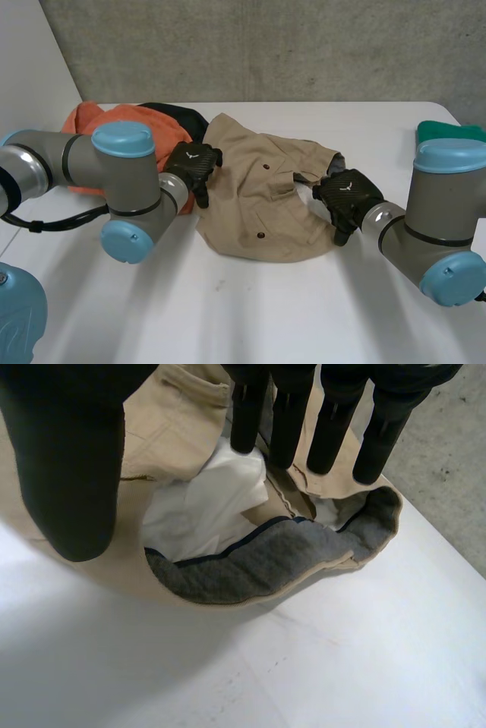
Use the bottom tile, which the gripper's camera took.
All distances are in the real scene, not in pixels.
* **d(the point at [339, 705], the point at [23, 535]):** 192 millimetres
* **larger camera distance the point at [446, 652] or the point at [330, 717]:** the point at [446, 652]
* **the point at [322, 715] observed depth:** 163 millimetres
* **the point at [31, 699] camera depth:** 115 millimetres
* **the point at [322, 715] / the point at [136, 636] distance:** 109 millimetres
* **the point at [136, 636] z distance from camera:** 141 millimetres
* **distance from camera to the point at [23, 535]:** 144 millimetres
